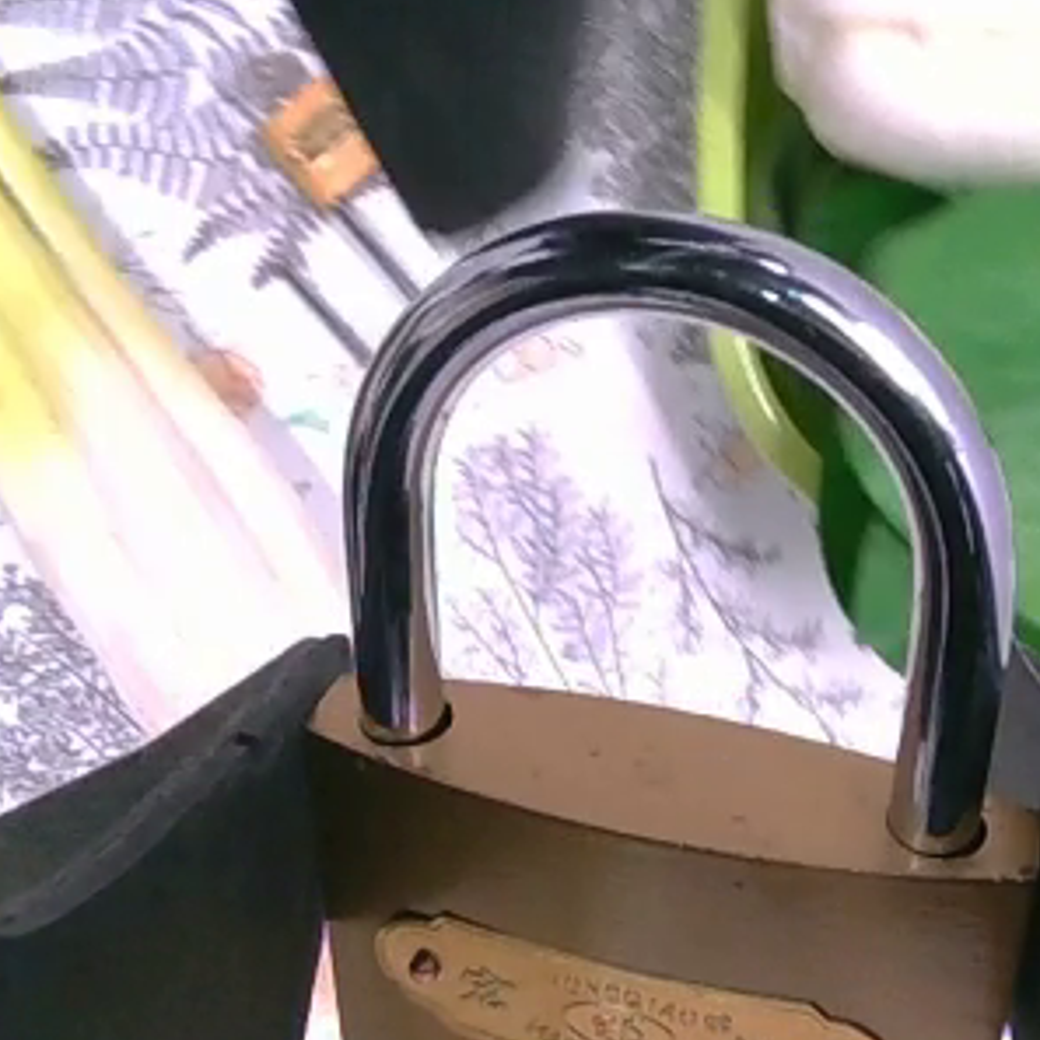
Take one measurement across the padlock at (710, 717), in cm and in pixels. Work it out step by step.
Actual size ≈ 5.6 cm
Edge pixels: (354, 671), (989, 753)
Size in the image = √((989 - 354)² + (753 - 671)²) = 640 px
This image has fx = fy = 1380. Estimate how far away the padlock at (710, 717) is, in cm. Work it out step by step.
Depth = focal length · actual size / size in the image = 1380 · 5.6 / 640 = 12.1 cm
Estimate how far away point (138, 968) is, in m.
0.090
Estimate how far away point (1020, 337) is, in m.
0.236
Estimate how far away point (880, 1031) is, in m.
0.122
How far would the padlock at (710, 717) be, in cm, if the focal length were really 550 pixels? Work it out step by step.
Depth = focal length · actual size / size in the image = 550 · 5.6 / 640 = 4.8 cm
